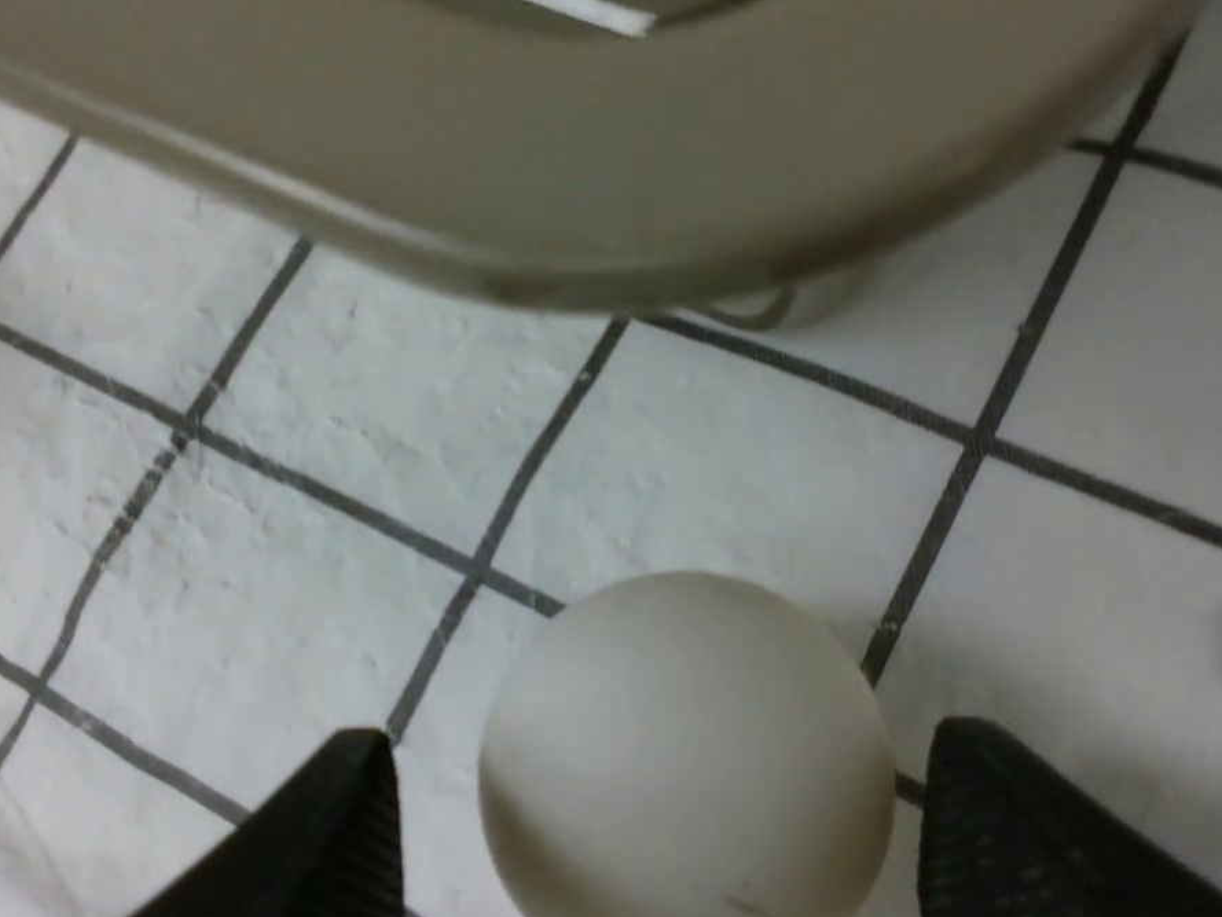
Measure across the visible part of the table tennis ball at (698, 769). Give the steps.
Physical size ≈ 3.8 cm
Edge pixels: (480, 769), (892, 769)
Size in the image = 892 − 480 = 412 px
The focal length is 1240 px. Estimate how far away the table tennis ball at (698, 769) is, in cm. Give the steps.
Depth = focal length × physical size / size in the image = 1240 × 3.8 / 412 = 11.4 cm
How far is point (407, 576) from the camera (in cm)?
15.7
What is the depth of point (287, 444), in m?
0.167
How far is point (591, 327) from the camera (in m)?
0.161
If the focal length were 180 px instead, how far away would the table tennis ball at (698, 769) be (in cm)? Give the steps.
Depth = focal length × physical size / size in the image = 180 × 3.8 / 412 = 1.7 cm
